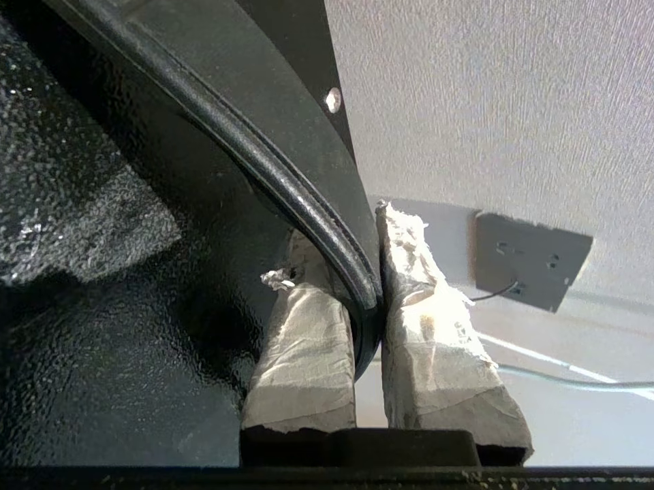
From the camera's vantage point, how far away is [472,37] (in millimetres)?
232

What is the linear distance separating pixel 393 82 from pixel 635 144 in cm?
14.8

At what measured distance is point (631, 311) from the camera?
1.359ft

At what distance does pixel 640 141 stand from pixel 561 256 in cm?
14.9

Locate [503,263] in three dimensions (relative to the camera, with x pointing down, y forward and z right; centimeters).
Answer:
(1.8, 42.1, 17.2)

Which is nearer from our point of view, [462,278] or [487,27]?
[487,27]

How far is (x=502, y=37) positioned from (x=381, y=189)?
0.609ft

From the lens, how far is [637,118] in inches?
9.27

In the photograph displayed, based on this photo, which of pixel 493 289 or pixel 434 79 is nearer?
pixel 434 79

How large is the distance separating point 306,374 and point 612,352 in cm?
52.9

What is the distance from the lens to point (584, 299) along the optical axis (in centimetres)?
42.9

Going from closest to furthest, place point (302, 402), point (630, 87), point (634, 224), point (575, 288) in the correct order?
1. point (302, 402)
2. point (630, 87)
3. point (634, 224)
4. point (575, 288)

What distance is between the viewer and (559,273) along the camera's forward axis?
1.314 ft

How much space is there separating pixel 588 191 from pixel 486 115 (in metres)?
0.10

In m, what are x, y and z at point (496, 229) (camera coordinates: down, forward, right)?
(-0.014, 0.379, 0.149)

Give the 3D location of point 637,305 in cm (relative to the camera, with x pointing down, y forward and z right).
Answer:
(5.6, 40.2, 29.0)

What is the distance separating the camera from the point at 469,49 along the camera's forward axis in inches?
9.39

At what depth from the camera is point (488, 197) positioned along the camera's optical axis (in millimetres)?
346

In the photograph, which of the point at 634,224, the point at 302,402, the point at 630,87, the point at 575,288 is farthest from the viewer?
the point at 575,288

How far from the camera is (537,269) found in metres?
0.41

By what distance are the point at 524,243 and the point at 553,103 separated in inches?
6.37

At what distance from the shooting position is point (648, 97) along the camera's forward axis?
0.22 meters

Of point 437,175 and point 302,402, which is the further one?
point 437,175
